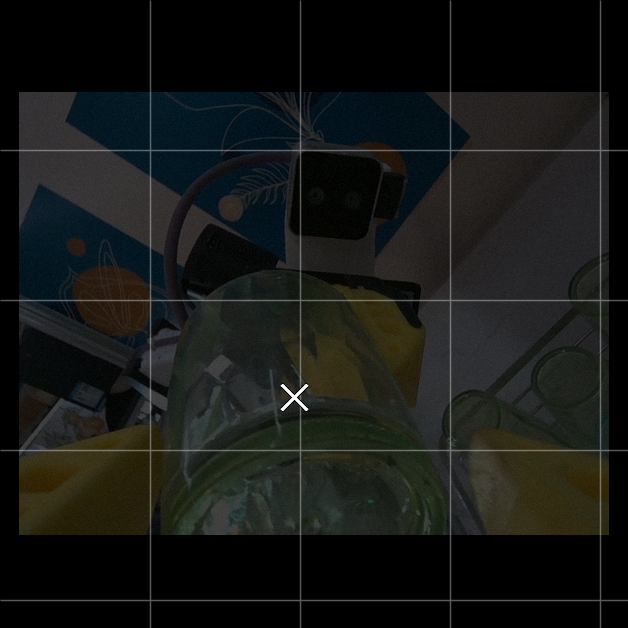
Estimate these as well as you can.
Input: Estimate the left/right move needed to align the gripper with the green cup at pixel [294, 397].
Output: Maybe 5 millimetres left.
